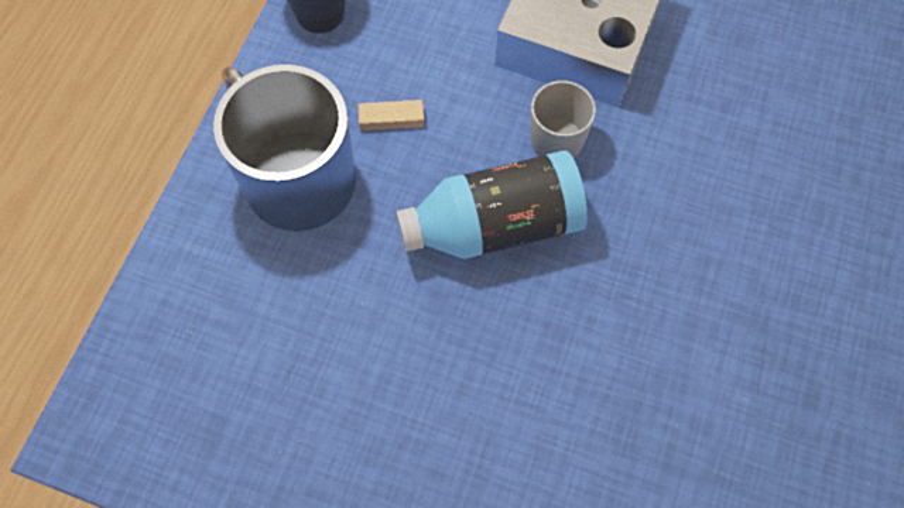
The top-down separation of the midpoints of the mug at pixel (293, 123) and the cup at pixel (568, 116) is 20.3 cm.
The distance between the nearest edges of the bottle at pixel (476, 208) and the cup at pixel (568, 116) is 0.7 cm.
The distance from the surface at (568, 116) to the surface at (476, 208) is 13.8 cm.
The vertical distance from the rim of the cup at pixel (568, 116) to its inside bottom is 4.6 cm.
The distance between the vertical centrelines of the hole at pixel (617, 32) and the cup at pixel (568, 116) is 8.0 cm.
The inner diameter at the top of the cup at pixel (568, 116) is 4.4 cm.
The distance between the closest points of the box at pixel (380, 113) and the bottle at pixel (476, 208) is 6.8 cm.
